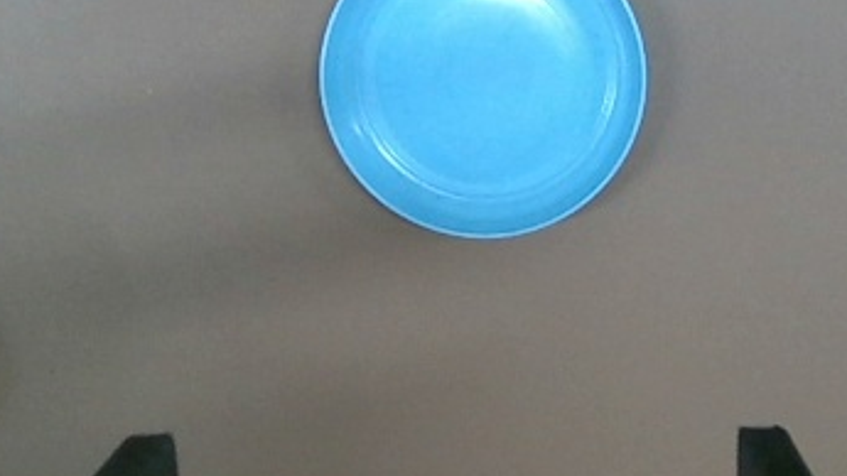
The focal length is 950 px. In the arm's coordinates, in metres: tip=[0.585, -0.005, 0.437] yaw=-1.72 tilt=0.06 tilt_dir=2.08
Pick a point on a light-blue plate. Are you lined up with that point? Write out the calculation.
Light-blue plate: pixel (484, 57)
Spot straight below the gripper: (530, 90)
Offset right in the image ≈ -0.027 m
Offset up in the image ≈ 0.021 m
Image right, in the arm's axes = (cos(yaw), sin(yaw)) = (cos(-1.72), sin(-1.72)) = (-0.149, -0.989)
Image up, in the arm's axes = (-sin(yaw), cos(yaw)) = (0.989, -0.149)
Move = offset right × image right + offset up × image up = -0.027 × (-0.149, -0.989) + 0.021 × (0.989, -0.149) = (0.025, 0.024) m
Target = tip + move = (0.585, -0.005) + (0.025, 0.024) = (0.610, 0.019) m
Distance to move = √(0.025² + 0.024²) = 0.035 m
Lined up (within 0.02 m)? 0.035 ≥ 0.02, so no
